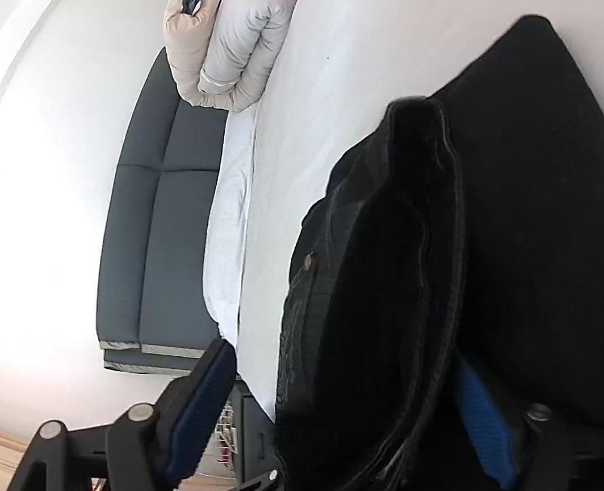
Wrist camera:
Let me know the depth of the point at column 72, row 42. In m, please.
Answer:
around 2.270 m
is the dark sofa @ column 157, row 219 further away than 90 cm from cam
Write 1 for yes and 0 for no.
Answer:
1
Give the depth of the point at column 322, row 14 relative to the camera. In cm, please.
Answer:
around 48.6 cm
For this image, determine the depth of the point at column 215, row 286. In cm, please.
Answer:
around 135.4 cm
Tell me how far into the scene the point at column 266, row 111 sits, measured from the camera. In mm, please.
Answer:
around 1053 mm
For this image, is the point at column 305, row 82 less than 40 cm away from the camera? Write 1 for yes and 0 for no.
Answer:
0
